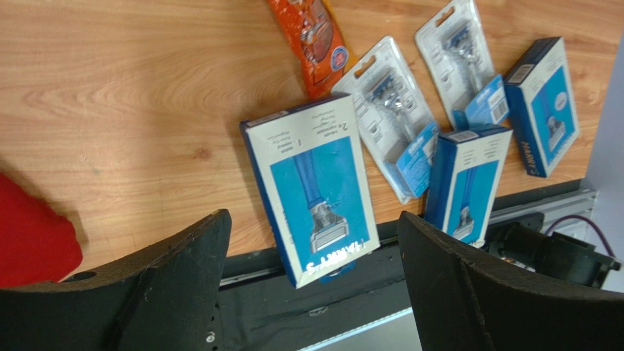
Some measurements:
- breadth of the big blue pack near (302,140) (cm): 12
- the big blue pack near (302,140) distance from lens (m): 0.31
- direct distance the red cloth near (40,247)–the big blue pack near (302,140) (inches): 9
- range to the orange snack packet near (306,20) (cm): 28
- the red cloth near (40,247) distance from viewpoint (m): 0.24
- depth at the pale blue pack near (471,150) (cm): 39
